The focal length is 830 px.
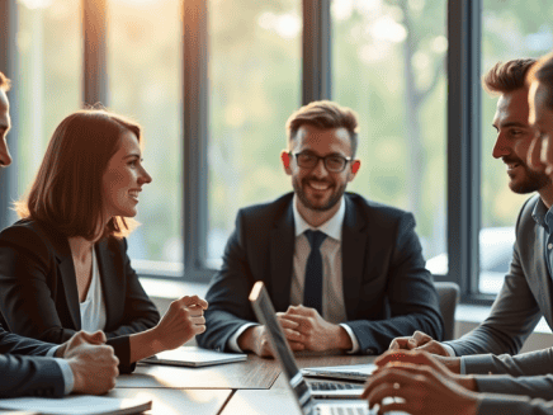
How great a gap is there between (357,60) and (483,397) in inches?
130

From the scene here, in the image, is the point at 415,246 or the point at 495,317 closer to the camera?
the point at 495,317

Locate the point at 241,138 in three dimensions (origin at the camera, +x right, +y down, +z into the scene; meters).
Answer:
(-0.21, -0.42, 5.11)

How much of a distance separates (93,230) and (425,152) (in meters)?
2.11

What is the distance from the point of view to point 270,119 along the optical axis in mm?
5005

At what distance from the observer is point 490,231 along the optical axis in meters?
4.07

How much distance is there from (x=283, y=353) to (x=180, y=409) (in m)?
0.27

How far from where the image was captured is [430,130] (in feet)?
13.7

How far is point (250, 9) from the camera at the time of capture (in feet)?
16.4

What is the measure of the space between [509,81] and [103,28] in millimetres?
3663

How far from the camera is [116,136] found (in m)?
2.72

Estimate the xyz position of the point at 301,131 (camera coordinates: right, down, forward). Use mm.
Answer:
(95, -291, 3187)

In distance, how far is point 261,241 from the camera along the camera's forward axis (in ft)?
9.98

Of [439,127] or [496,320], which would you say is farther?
[439,127]

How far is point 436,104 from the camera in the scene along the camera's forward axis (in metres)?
4.14

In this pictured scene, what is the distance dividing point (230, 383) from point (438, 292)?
127 centimetres

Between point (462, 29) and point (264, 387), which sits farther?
point (462, 29)

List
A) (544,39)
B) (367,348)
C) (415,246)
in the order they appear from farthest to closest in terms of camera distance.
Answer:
(544,39) → (415,246) → (367,348)

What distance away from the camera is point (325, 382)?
1.94 m

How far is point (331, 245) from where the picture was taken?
3.07 metres

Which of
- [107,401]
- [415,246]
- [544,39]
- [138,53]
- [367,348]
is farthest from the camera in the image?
[138,53]

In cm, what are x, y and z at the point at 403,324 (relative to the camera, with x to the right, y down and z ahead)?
(41, 38, 268)

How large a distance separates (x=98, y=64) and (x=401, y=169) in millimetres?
2282
